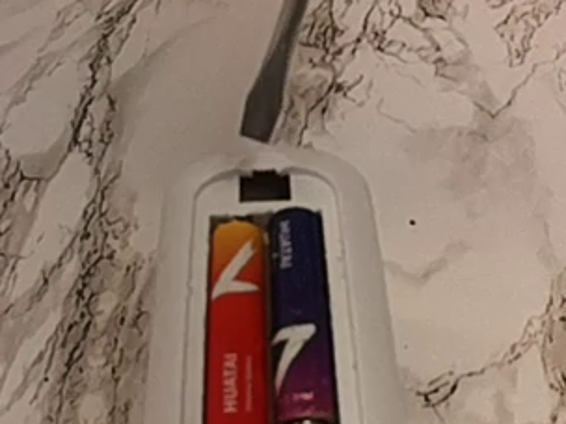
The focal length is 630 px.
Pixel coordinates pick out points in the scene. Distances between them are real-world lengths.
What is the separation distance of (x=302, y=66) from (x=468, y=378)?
0.157m

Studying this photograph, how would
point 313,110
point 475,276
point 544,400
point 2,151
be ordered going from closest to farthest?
1. point 544,400
2. point 475,276
3. point 313,110
4. point 2,151

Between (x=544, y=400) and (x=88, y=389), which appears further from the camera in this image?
(x=88, y=389)

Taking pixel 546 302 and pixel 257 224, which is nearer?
pixel 257 224

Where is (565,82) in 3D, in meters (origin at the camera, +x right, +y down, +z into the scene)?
(0.119, -0.055, 0.245)

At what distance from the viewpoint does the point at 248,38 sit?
0.976ft

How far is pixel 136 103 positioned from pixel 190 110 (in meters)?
0.030

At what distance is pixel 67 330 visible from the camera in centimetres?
22.5

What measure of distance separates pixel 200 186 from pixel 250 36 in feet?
0.622

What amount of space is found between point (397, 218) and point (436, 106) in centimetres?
5.6

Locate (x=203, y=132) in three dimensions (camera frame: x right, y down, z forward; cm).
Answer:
(-3.4, -3.4, 26.7)

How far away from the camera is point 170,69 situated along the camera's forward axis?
0.296 m

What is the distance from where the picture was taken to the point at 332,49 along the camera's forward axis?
281 mm

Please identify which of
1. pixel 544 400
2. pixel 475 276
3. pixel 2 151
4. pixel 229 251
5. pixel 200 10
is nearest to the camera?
pixel 229 251

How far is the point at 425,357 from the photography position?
0.193 metres

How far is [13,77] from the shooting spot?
324mm

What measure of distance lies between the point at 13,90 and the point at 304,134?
0.559ft

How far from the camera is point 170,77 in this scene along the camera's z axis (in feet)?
0.962

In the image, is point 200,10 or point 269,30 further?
point 200,10

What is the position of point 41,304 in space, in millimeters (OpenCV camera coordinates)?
(-95, 36, 235)

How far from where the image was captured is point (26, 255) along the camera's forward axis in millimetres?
250

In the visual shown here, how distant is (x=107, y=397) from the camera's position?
206 millimetres

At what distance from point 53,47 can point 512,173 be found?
0.253m
